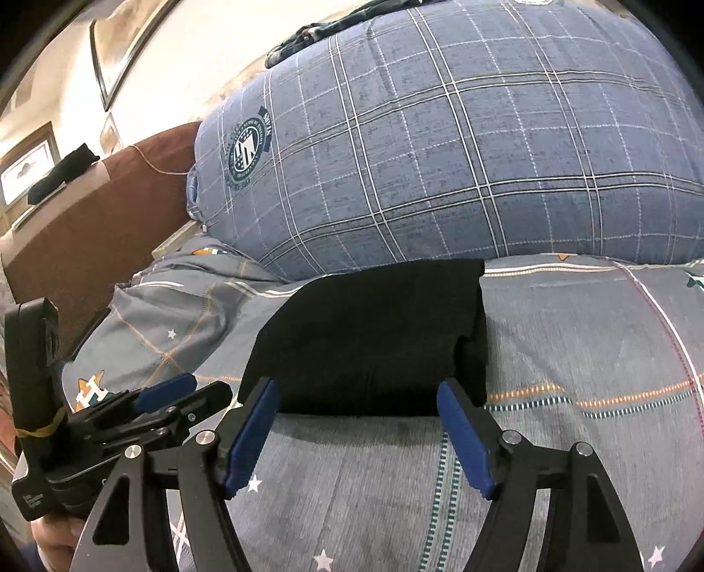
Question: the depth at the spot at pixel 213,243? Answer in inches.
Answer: 21.0

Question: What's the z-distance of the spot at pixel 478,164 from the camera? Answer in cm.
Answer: 28.8

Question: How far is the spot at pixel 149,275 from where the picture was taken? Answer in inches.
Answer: 18.5

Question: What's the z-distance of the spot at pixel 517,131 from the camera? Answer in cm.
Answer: 24.4

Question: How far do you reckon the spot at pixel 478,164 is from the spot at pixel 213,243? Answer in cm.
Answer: 53.4

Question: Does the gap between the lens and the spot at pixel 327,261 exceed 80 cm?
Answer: No.

